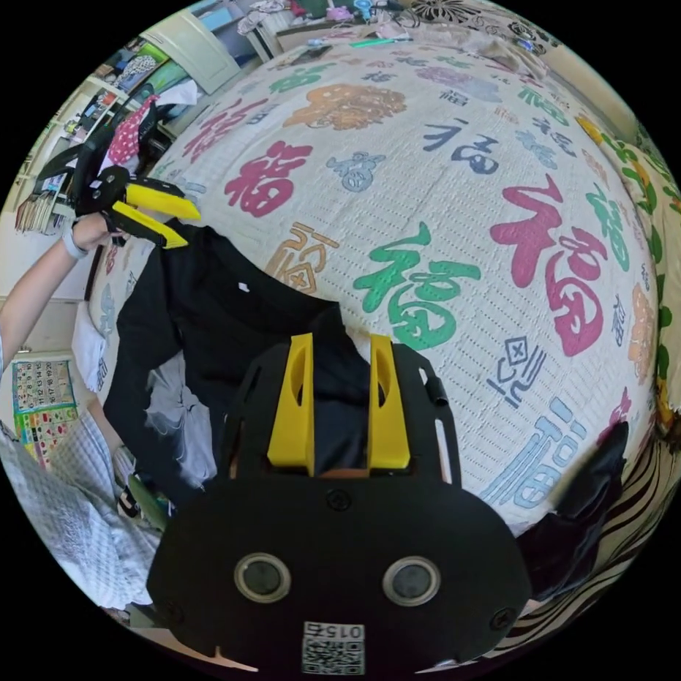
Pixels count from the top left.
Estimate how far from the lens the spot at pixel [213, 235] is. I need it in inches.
About 8.0in from the camera.
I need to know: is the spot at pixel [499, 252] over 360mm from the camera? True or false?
false
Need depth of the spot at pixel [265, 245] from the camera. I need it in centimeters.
Depth: 19.8cm.
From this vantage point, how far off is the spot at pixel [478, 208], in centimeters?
Depth: 15.0cm.
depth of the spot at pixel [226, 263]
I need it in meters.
The spot at pixel [226, 263] sits about 0.202m away.
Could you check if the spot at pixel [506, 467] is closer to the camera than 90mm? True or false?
false
